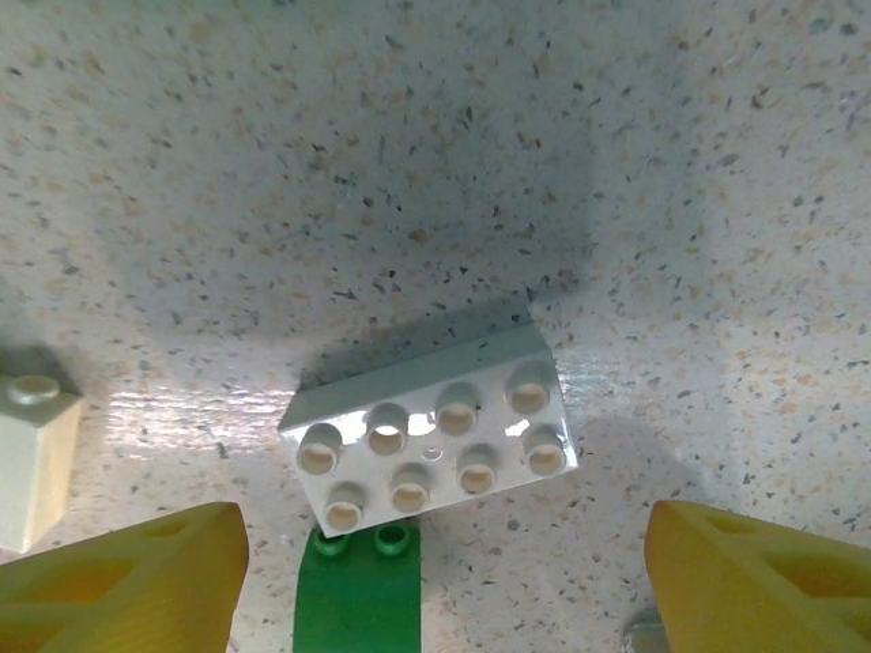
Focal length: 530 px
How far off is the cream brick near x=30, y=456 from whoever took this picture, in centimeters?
Roughly 12.4 cm.
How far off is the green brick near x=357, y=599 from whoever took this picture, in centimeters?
Roughly 13.3 cm.
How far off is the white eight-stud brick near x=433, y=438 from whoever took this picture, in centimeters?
Roughly 12.1 cm.
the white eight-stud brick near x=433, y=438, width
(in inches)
My estimate is 1.4 in.
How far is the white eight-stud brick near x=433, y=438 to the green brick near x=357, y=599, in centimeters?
My estimate is 4.9 cm.
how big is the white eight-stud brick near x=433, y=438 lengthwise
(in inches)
2.4 in end to end.
